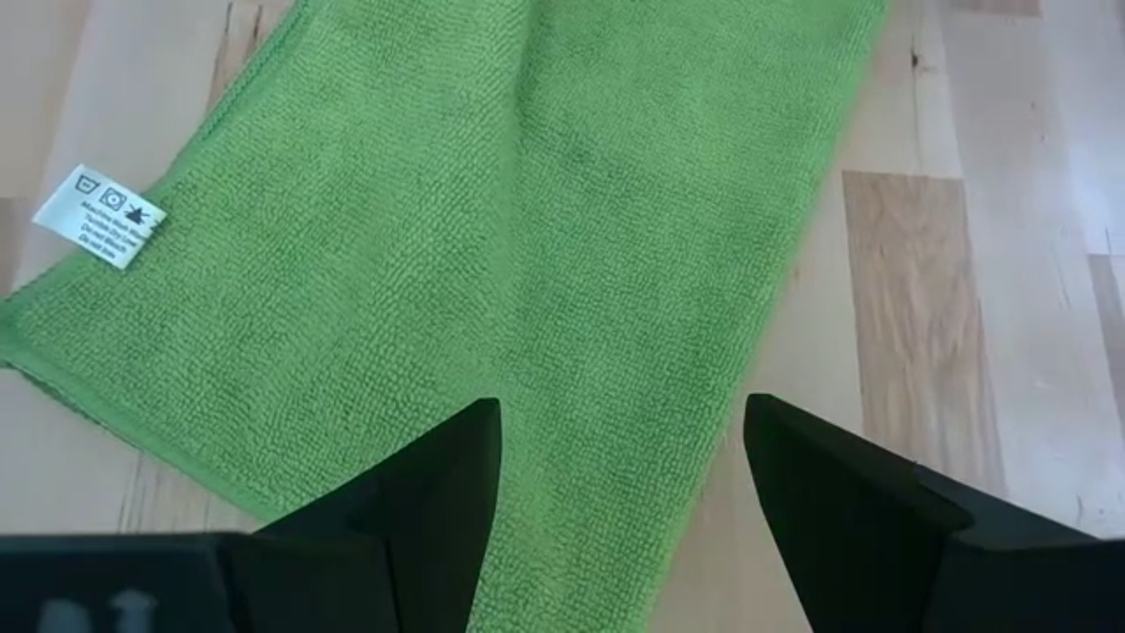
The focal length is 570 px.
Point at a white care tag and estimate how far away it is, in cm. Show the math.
Pixel: (101, 215)
Edge pixels: (82, 247), (117, 184)
Size in the image = sqrt((117 - 82)^2 + (247 - 184)^2) = 72 px
True size: about 2.2 cm
Depth = focal length * true size / size in the image = 570 * 2.2 / 72 = 17.4 cm
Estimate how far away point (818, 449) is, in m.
0.079
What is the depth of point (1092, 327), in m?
0.195
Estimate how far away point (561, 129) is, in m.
0.194
